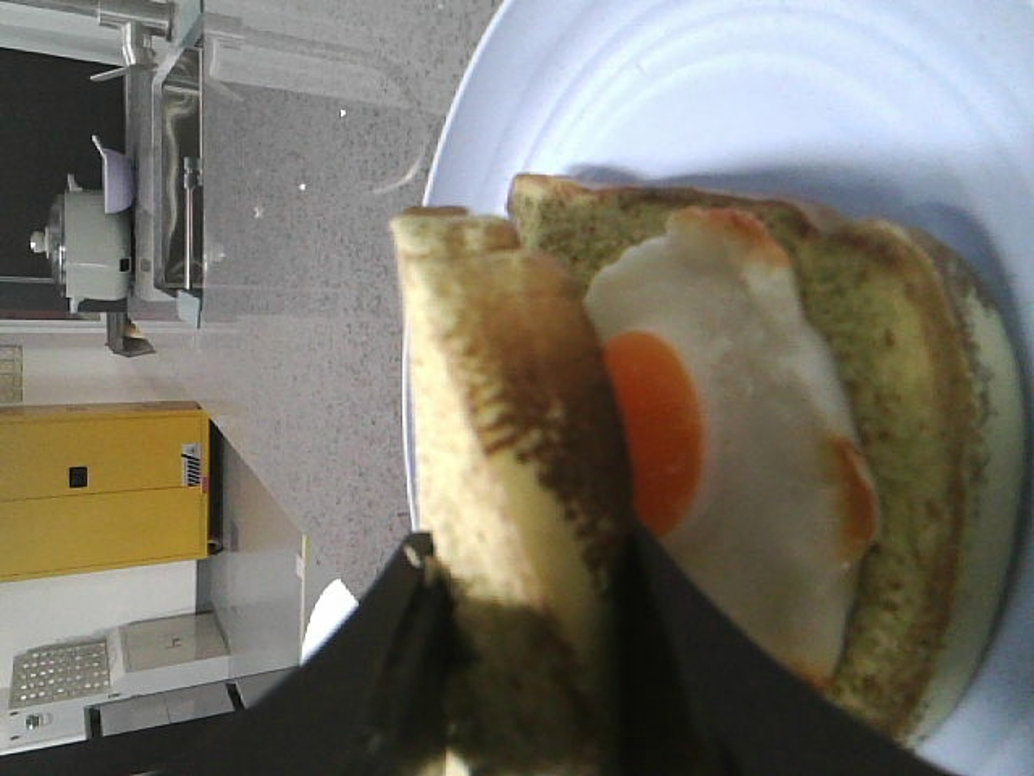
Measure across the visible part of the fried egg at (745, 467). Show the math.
Real size: about 8.0 cm
Endpoints: (668, 223), (813, 679)
Apparent size = sqrt((813 - 668)^2 + (679 - 223)^2) = 478 px
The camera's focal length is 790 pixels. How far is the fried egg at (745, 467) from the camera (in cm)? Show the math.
Depth = focal length * real size / apparent size = 790 * 8.0 / 478 = 13.2 cm
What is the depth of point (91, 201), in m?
1.622
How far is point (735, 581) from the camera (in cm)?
12.9
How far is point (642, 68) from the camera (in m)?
0.195
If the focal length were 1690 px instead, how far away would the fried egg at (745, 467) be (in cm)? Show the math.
Depth = focal length * real size / apparent size = 1690 * 8.0 / 478 = 28.3 cm
